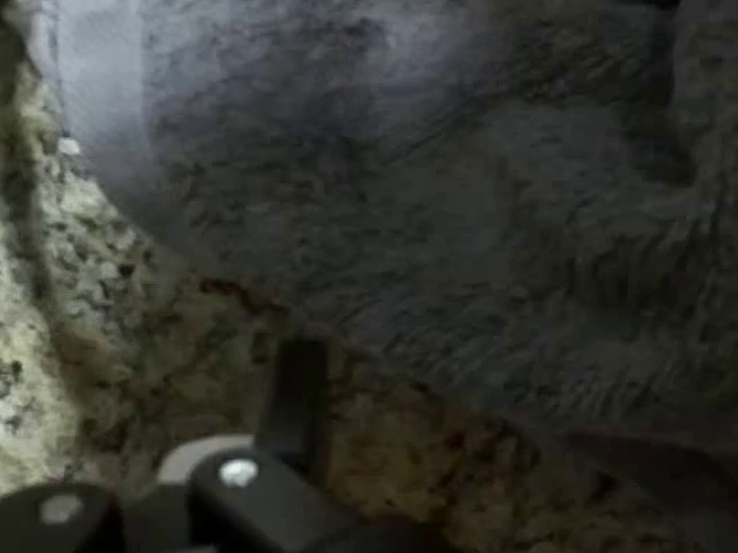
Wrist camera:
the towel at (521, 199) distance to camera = 16.4 cm
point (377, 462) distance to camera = 29.0 cm
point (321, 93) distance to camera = 18.6 cm
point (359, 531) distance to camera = 9.6 cm
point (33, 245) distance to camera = 26.0 cm
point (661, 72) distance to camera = 17.0 cm
